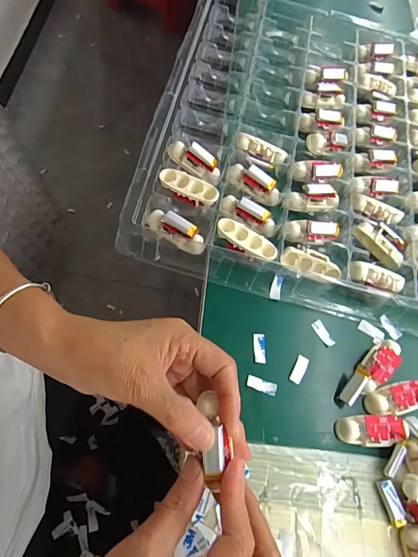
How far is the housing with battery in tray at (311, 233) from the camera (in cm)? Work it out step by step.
Endpoints: (283, 230), (339, 233)
True size ≈ 5.9 cm
Size in pixels = √((339 - 283)² + (233 - 230)²) = 56 px
Focal length ≈ 380 px
Distance = focal length × true size / size in pixels = 380 × 5.9 / 56 = 40.0 cm
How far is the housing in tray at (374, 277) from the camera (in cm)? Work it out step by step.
Endpoints: (350, 267), (403, 288)
True size ≈ 5.8 cm
Size in pixels = √((403 - 350)² + (288 - 267)²) = 57 px
Distance = focal length × true size / size in pixels = 380 × 5.8 / 57 = 38.7 cm
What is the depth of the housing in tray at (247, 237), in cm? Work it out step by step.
Endpoints: (217, 222), (276, 259)
True size ≈ 7.1 cm
Size in pixels = √((276 - 217)² + (259 - 222)²) = 70 px
Distance = focal length × true size / size in pixels = 380 × 7.1 / 70 = 38.5 cm
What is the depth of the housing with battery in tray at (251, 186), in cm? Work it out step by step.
Endpoints: (229, 167), (279, 200)
True size ≈ 6.6 cm
Size in pixels = √((279 - 229)² + (200 - 167)²) = 60 px
Distance = focal length × true size / size in pixels = 380 × 6.6 / 60 = 41.8 cm
